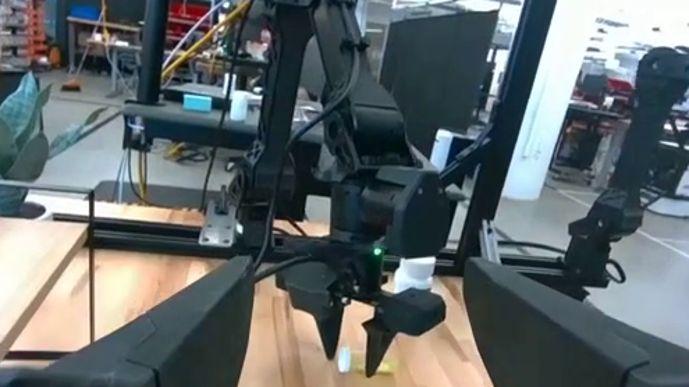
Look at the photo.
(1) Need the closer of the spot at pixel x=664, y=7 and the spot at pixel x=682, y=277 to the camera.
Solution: the spot at pixel x=682, y=277
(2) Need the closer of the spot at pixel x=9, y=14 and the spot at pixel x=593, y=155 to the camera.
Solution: the spot at pixel x=9, y=14
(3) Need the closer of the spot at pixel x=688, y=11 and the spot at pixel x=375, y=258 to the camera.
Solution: the spot at pixel x=375, y=258
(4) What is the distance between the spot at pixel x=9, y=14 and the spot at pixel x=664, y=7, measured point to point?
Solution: roughly 5.99 metres
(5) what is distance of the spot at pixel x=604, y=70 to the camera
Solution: roughly 4.48 metres
